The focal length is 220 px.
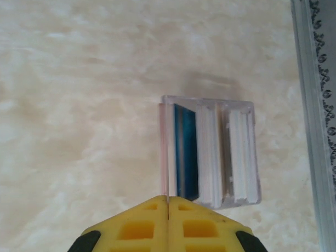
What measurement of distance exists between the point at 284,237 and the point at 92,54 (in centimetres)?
31.7

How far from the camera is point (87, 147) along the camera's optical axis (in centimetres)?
23.4

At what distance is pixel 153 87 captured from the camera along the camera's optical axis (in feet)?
0.842

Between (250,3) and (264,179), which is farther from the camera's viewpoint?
(250,3)

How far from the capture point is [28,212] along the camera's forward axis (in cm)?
21.5

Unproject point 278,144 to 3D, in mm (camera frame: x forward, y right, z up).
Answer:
(275, 142, -24)

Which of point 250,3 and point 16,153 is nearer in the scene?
point 16,153

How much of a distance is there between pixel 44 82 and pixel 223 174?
0.211m

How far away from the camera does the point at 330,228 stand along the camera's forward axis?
30.5 cm

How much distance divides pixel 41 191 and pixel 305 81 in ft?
1.196

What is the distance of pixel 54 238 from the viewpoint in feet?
0.708

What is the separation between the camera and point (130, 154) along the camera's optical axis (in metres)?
0.241

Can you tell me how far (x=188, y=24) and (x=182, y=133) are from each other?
0.533 ft

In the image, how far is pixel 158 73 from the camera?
26.0cm

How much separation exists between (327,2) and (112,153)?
15.82 inches

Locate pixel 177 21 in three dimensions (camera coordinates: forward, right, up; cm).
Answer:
(27.5, 1.3, 13.4)

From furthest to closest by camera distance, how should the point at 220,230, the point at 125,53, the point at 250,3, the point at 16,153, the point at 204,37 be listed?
the point at 250,3
the point at 204,37
the point at 125,53
the point at 16,153
the point at 220,230

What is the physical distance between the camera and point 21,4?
243mm

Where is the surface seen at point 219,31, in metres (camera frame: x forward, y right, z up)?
(0.284, 0.068, 0.125)

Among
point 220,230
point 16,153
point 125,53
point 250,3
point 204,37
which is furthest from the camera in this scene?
point 250,3

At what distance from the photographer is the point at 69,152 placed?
23.0 centimetres

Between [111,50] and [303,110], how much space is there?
0.264 meters
